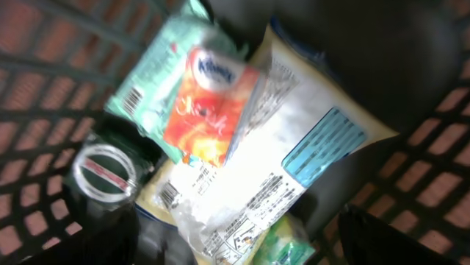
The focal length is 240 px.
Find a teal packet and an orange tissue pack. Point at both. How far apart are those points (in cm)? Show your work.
Teal packet: pixel (141, 103), depth ≈ 19.9 cm
Orange tissue pack: pixel (222, 85), depth ≈ 15.4 cm
Offset in the image plane ≈ 7.1 cm
Depth offset = 19.9 - 15.4 = 4.5 cm
Distance = sqrt(offset in the image plane^2 + depth offset^2) = sqrt(7.1^2 + 4.5^2) = 8.4 cm
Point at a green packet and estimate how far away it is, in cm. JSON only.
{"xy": [286, 249], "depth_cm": 19.9}
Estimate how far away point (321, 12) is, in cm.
20.7
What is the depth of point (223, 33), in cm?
19.1
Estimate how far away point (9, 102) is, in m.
0.13
